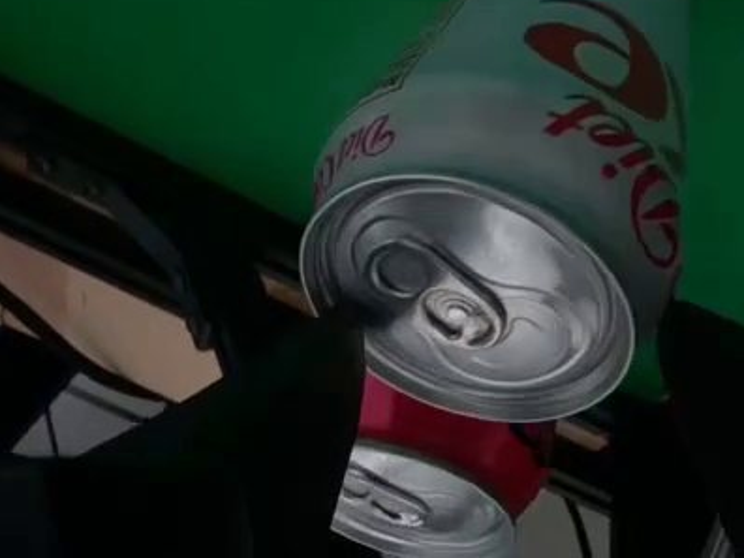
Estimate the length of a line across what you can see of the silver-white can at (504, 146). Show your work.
Physical size ~ 5.9 cm
Edges: (409, 63), (672, 294)
Apparent size = sqrt((672 - 409)**2 + (294 - 63)**2) = 350 px
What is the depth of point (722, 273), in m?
0.227
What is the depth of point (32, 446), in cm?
46.4
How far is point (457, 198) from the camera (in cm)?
9.3
